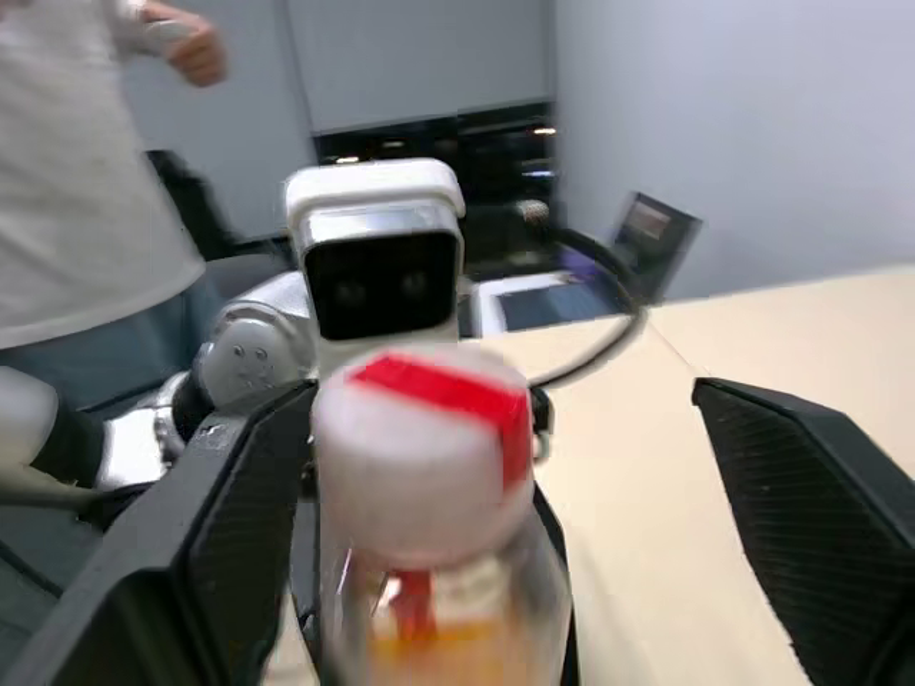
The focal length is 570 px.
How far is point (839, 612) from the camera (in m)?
0.066
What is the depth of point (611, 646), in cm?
31.6
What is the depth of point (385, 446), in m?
0.088
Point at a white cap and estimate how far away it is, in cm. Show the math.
Position in the image: (421, 428)
Endpoints: (318, 468), (531, 443)
Apparent span = sqrt((531 - 318)**2 + (468 - 443)**2) = 214 px
Actual span ~ 3.7 cm
Distance = focal length * actual span / apparent span = 570 * 3.7 / 214 = 9.9 cm
